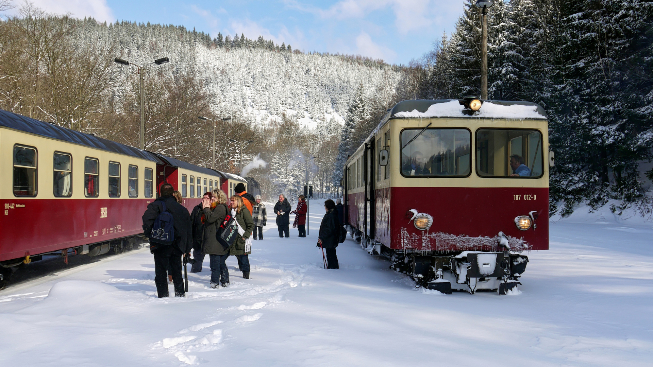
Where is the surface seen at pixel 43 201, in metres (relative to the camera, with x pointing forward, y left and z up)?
(8.36, 4.94, -0.32)

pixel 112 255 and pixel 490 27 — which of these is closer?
pixel 112 255

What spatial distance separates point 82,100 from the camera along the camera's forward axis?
72.7 ft

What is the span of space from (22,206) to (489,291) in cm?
770

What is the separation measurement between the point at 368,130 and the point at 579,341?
49.4 meters

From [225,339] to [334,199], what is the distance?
73.1 meters

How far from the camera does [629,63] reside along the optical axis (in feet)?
69.4

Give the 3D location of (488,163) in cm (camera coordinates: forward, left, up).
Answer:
(746, -252, 30)

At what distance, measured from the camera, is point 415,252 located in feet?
25.1

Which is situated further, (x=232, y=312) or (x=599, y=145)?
(x=599, y=145)

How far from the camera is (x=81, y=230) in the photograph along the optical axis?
9.88 meters

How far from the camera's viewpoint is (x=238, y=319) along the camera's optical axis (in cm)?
551

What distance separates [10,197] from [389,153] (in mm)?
5971

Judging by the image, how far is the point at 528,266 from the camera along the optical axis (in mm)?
10180

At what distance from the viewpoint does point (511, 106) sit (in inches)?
300

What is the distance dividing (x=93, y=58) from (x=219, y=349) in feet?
80.6

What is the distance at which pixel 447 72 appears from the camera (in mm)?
35344

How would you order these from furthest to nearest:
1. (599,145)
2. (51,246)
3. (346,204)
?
(599,145) → (346,204) → (51,246)

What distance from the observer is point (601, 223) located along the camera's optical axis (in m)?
21.1

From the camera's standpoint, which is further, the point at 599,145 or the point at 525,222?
the point at 599,145

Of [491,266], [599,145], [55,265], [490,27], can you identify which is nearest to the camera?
[491,266]

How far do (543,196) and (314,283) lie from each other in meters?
3.91

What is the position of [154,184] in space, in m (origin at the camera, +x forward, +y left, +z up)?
(15.39, 5.51, -0.03)
